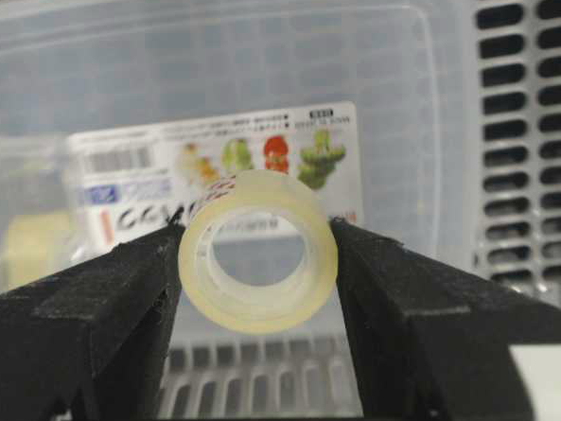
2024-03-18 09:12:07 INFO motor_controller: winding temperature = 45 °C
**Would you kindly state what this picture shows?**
The picture shows a robotic gripper grasping a light-coloured ring-shaped item over a clear plastic bin with a printed label.

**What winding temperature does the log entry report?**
The log entry reports a winding temperature of 45 °C.

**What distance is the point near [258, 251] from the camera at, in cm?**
approx. 26.0cm

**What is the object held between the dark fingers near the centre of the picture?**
A roll of pale tape.

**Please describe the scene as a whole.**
A black two-fingered gripper holds a pale, cream-coloured ring above a translucent plastic container. The container bears a white label printed with colourful pictures and text. Slotted plastic surfaces are visible along the right side and at the bottom.

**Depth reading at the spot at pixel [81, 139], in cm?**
approx. 24.3cm

